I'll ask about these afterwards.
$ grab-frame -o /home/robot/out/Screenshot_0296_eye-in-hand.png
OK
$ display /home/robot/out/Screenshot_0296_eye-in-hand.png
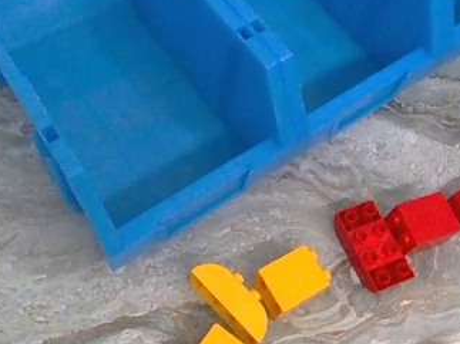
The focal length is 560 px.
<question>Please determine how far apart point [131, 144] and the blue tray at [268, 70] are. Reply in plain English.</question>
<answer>The real-world distance between point [131, 144] and the blue tray at [268, 70] is approximately 5.6 in.</answer>
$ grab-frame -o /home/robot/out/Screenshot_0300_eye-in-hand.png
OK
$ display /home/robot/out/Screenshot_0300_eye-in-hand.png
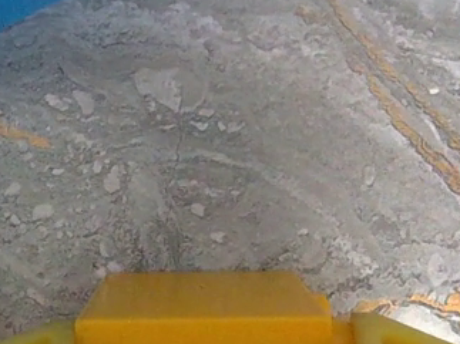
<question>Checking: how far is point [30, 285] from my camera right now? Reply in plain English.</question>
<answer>The distance from the camera to point [30, 285] is 4.5 in.</answer>
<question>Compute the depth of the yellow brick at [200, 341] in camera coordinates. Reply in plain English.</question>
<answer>From the lens, the yellow brick at [200, 341] is about 3.3 in away.</answer>
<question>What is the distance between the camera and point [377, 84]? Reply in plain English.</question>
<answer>The distance between the lens and point [377, 84] is 4.5 in.</answer>
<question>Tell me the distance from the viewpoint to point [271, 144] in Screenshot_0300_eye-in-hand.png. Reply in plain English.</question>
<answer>The scene depth at point [271, 144] in Screenshot_0300_eye-in-hand.png is 4.5 in.</answer>
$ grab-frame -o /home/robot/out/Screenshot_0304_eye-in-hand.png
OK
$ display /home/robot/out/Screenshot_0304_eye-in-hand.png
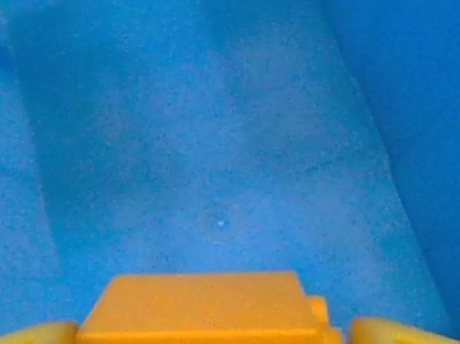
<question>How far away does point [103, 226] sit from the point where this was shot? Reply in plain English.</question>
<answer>Measured from the camera, point [103, 226] is 8.2 in away.</answer>
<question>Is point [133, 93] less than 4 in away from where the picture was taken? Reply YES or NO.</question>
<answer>NO</answer>
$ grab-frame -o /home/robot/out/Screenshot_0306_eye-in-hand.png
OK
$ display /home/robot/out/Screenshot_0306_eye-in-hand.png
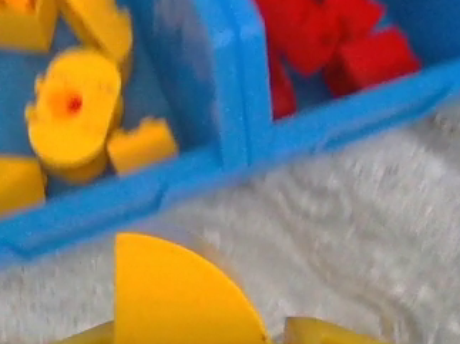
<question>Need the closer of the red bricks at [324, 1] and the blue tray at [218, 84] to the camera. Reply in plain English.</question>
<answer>The red bricks at [324, 1] and the blue tray at [218, 84] differ in depth, and the closer of them is the blue tray.</answer>
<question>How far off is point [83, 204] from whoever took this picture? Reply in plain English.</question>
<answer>Point [83, 204] lies at roughly 9.5 in from the camera.</answer>
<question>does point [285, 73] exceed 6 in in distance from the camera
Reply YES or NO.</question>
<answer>YES</answer>
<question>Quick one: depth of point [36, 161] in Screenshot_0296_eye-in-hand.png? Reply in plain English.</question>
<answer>Relative to the camera, point [36, 161] in Screenshot_0296_eye-in-hand.png sits at a depth of 17.2 in.</answer>
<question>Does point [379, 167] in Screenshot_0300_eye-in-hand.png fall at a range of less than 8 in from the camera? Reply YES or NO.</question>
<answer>YES</answer>
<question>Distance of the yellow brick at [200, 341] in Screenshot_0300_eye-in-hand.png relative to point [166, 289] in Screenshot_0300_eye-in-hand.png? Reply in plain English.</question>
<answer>From point [166, 289] in Screenshot_0300_eye-in-hand.png to the yellow brick at [200, 341] in Screenshot_0300_eye-in-hand.png it is 0.8 in.</answer>
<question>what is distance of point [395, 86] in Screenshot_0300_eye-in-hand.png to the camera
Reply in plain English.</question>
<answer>The distance from the camera to point [395, 86] in Screenshot_0300_eye-in-hand.png is 4.5 in.</answer>
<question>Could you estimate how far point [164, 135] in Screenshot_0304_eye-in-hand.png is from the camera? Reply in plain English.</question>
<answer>Point [164, 135] in Screenshot_0304_eye-in-hand.png is at a depth of 8.4 in.</answer>
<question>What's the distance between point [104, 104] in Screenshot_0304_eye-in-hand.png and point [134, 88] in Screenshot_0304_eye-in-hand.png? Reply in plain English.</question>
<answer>The distance separating point [104, 104] in Screenshot_0304_eye-in-hand.png and point [134, 88] in Screenshot_0304_eye-in-hand.png is roughly 0.5 in.</answer>
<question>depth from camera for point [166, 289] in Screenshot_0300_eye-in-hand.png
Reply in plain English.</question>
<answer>Relative to the camera, point [166, 289] in Screenshot_0300_eye-in-hand.png sits at a depth of 4.0 in.</answer>
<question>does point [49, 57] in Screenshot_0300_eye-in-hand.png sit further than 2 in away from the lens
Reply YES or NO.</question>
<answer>YES</answer>
